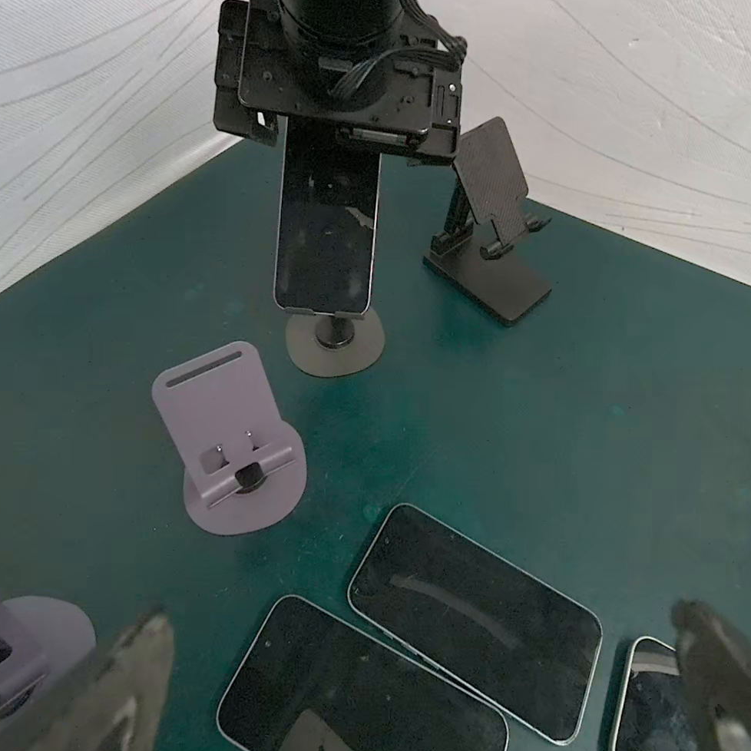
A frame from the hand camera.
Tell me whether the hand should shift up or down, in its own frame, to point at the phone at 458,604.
down
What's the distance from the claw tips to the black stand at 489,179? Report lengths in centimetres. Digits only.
38.8
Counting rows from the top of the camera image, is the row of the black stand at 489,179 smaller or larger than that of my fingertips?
smaller
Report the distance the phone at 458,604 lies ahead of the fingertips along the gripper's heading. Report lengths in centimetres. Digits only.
15.5
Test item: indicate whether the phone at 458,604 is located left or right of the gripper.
right
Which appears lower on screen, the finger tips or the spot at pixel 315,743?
the spot at pixel 315,743
